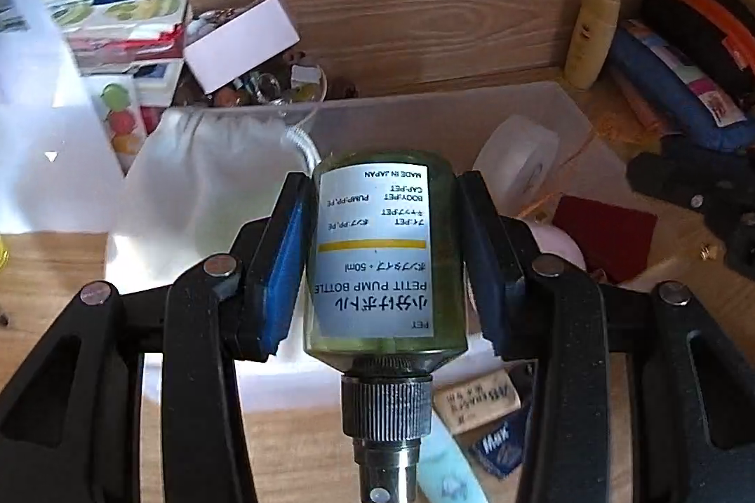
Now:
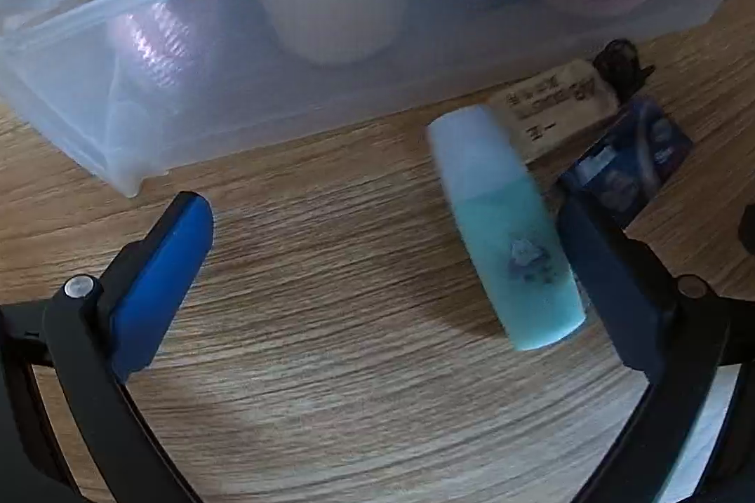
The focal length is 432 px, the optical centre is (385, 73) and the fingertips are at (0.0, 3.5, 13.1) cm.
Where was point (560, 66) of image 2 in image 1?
[486, 376]
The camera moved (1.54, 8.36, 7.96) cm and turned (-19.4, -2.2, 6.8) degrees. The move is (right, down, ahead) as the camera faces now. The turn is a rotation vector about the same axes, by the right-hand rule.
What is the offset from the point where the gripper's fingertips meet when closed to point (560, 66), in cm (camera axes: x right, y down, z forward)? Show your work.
Match in image 1: (486, 376)
Lens distortion: too large to triangulate
Depth ≈ 13.6 cm
Right of the camera ≈ 5.9 cm
Down from the camera ≈ -0.3 cm
Offset = (right, down, depth) - fingertips = (5.9, -0.3, 13.6) - (0.0, 3.5, 13.1) = (5.9, -3.8, 0.5) cm
Is that point where the fingertips would close? no
